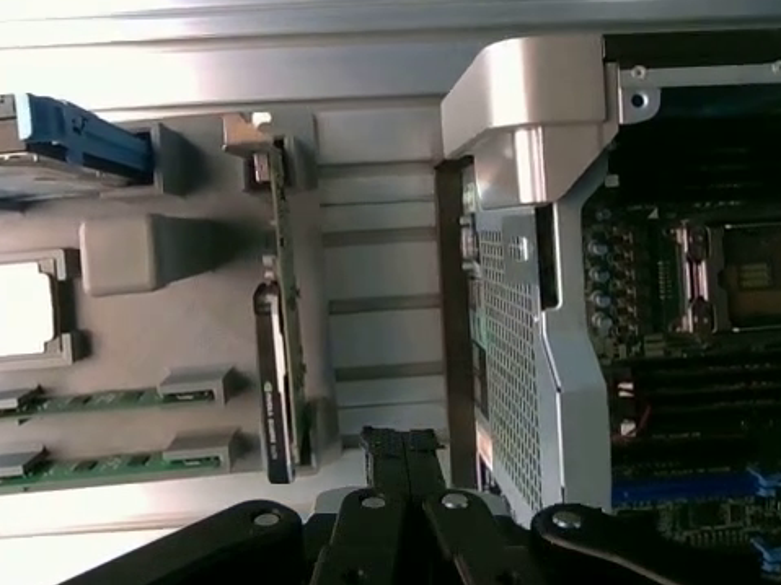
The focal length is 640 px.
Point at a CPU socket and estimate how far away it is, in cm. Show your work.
Pixel: (754, 269)
Edges: (747, 216), (756, 333)
Apparent span = √((756 − 747)² + (333 − 216)²) = 117 px
Actual span ≈ 6.7 cm
Distance = focal length × actual span / apparent span = 640 × 6.7 / 117 = 36.6 cm
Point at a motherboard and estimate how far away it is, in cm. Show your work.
Pixel: (739, 233)
Edges: (737, 118), (737, 551)
Apparent span = 551 − 118 = 433 px
Actual span ≈ 24.8 cm
Distance = focal length × actual span / apparent span = 640 × 24.8 / 433 = 36.7 cm
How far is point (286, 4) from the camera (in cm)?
38.6
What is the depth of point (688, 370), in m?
0.362
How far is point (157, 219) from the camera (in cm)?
23.9
